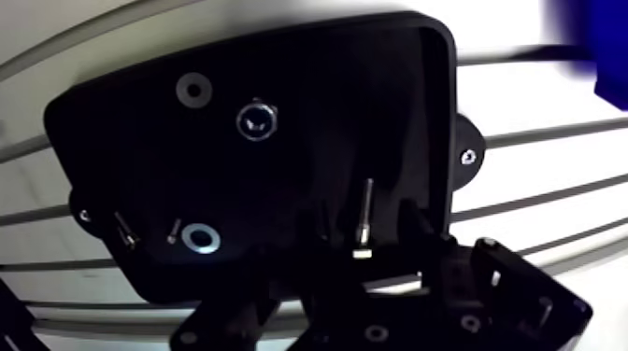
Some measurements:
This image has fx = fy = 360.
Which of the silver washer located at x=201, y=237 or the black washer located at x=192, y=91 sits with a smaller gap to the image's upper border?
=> The black washer.
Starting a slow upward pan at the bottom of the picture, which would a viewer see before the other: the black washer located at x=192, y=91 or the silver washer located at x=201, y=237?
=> The silver washer.
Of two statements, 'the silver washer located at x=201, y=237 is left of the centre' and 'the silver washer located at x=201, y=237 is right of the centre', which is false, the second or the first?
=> The second.
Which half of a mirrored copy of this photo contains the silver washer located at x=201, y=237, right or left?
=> Right.
